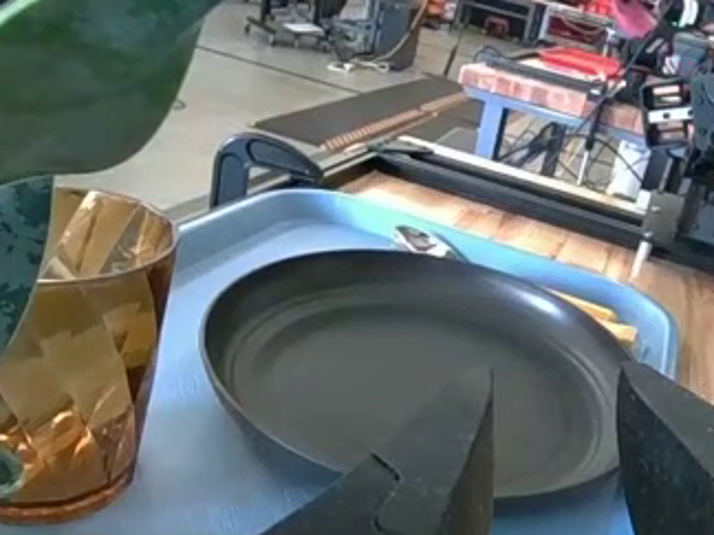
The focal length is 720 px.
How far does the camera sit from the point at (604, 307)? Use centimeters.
55.5cm.
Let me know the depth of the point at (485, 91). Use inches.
70.0in.
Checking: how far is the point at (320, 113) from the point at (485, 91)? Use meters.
2.762m.
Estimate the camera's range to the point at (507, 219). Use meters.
0.734m.
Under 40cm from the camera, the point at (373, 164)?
No.
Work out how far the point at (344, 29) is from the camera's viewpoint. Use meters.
5.871m.
